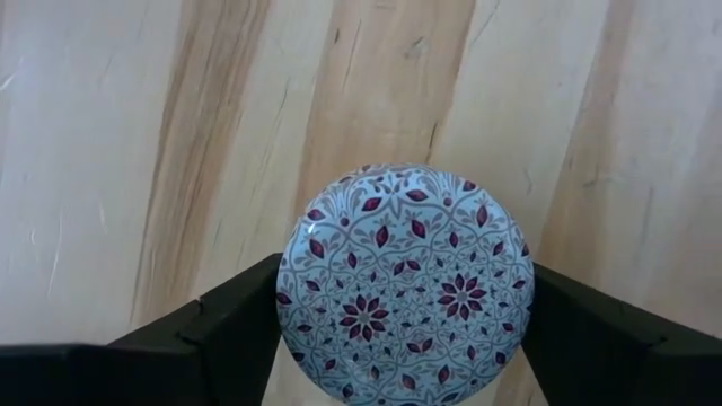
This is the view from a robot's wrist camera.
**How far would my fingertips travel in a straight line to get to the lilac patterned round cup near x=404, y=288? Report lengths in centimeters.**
2.8 cm.

